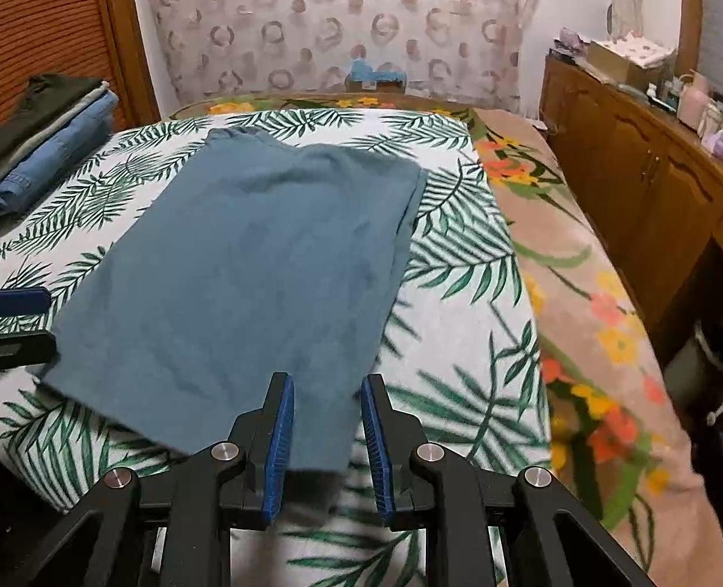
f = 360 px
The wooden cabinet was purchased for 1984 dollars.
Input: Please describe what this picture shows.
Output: A blue-grey piece of fabric lies on a white cloth with a green leaf print, with a floral covering beneath it, wooden cabinets to the right and black gripper jaws in the foreground.
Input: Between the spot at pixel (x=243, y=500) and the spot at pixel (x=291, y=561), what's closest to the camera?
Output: the spot at pixel (x=243, y=500)
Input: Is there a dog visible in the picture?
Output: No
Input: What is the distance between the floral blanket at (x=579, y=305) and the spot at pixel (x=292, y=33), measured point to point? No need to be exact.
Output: ~2017 mm
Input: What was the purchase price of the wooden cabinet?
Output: The purchase price of the wooden cabinet was 1984 dollars.
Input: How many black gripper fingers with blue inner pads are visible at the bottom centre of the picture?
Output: Two fingers
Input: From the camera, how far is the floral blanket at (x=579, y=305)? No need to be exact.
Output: ~519 mm
